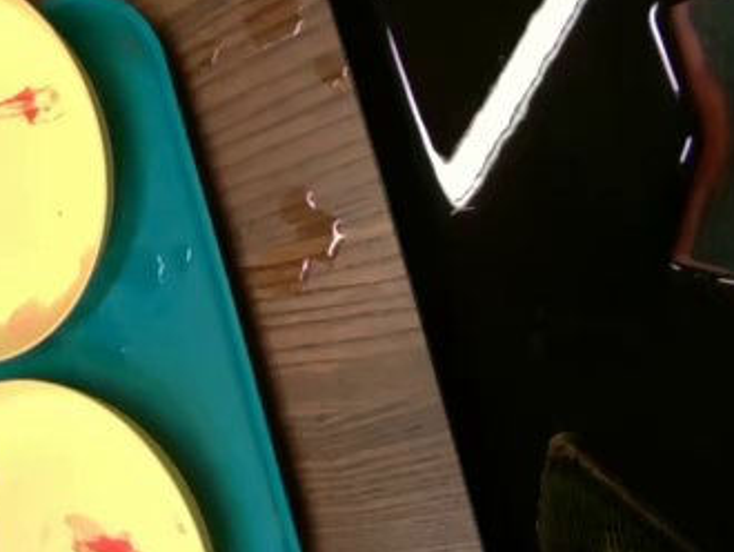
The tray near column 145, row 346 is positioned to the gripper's left.
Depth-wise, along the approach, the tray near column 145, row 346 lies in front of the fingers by 7.8 inches.
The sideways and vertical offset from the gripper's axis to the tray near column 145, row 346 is 2.1 inches left and 4.8 inches down.
